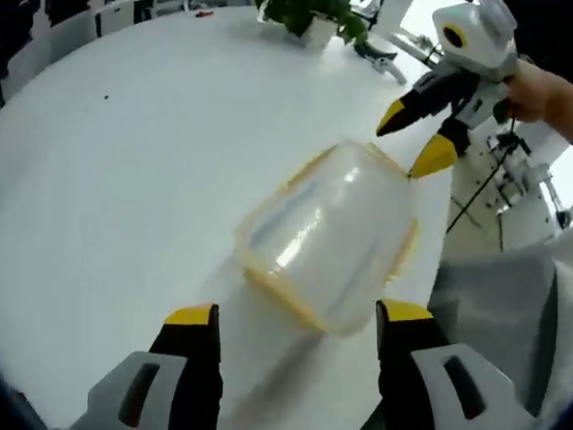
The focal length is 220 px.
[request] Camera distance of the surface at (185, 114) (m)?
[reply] Approx. 0.276 meters
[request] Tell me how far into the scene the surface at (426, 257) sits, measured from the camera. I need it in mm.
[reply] Approx. 259 millimeters
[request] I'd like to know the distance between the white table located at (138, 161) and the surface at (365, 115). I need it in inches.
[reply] Approx. 16.0 inches
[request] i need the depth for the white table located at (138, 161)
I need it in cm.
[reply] Approx. 22.2 centimeters
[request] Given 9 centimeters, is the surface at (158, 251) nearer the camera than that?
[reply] Nope
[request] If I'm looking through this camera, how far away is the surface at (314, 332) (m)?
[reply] Approx. 0.185 meters
